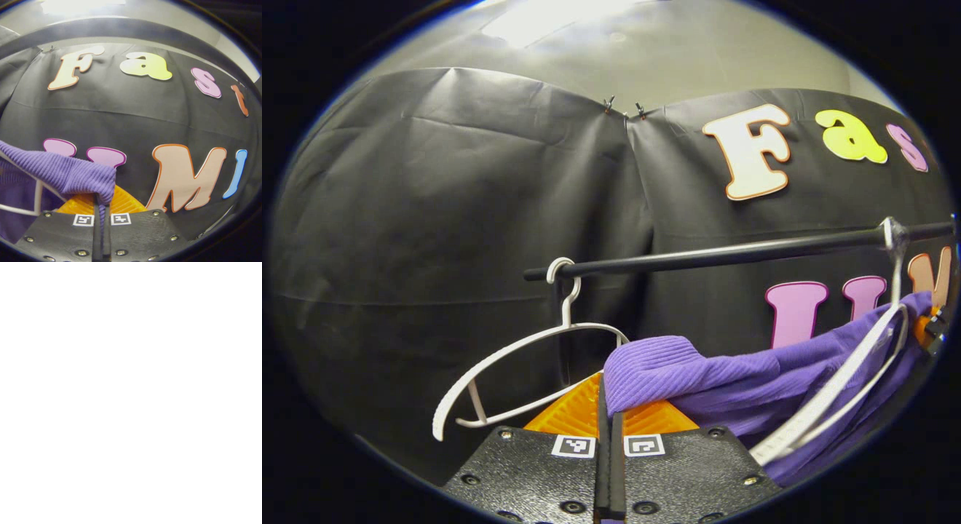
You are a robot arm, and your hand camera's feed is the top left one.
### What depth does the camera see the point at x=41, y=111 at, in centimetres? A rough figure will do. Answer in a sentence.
Along the camera's viewing axis, the point at x=41, y=111 is 38cm out.

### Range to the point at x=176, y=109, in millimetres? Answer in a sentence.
The distance between the lens and the point at x=176, y=109 is 402mm.

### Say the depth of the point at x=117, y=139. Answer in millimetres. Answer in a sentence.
Along the camera's viewing axis, the point at x=117, y=139 is 363mm out.

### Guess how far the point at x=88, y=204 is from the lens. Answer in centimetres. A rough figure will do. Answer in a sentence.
The range from the camera to the point at x=88, y=204 is 8cm.

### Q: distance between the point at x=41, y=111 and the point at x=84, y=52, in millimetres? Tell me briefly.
Straight-line distance, the point at x=41, y=111 to the point at x=84, y=52: 465mm.

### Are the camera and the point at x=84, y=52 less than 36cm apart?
no

